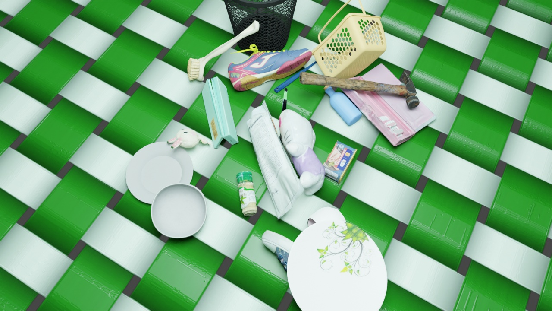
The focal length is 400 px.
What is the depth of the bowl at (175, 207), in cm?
96.5
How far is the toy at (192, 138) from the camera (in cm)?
104.6
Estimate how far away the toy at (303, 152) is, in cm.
99.7
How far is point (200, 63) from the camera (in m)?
1.041
